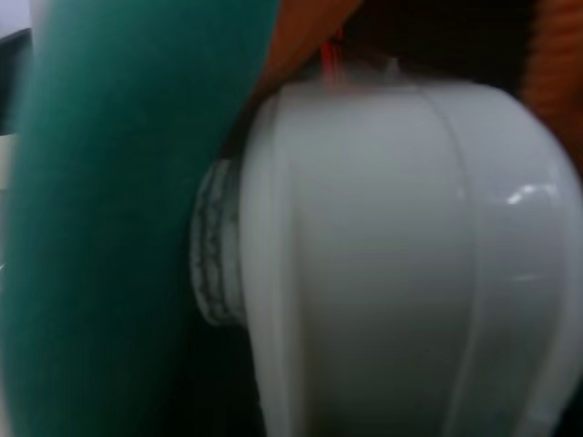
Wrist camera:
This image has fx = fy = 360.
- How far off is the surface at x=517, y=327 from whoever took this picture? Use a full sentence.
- The z-distance from the camera to the surface at x=517, y=327 is 2in.
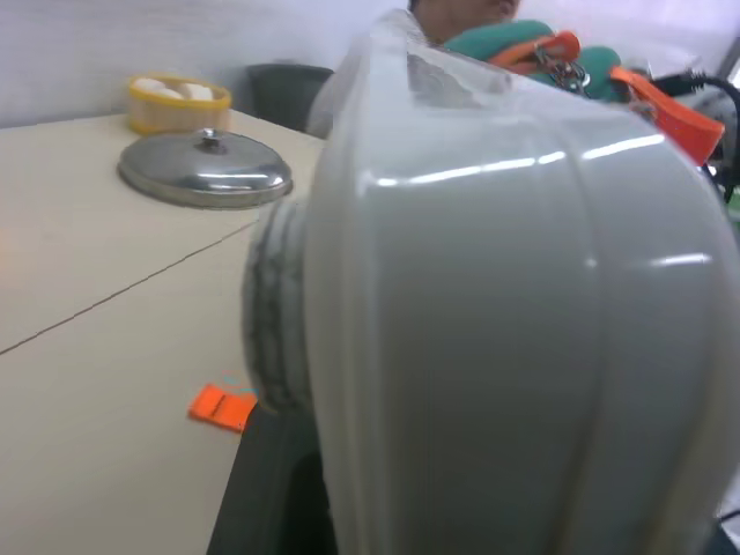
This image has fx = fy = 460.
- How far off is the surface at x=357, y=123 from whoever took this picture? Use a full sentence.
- The z-distance from the camera to the surface at x=357, y=123 is 3in.
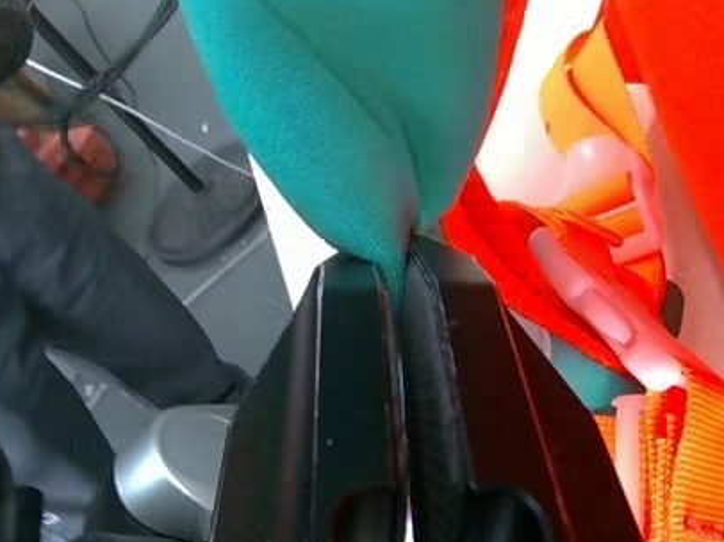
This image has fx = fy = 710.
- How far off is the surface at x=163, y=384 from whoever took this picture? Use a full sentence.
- The z-distance from the camera to the surface at x=163, y=384 is 33in.
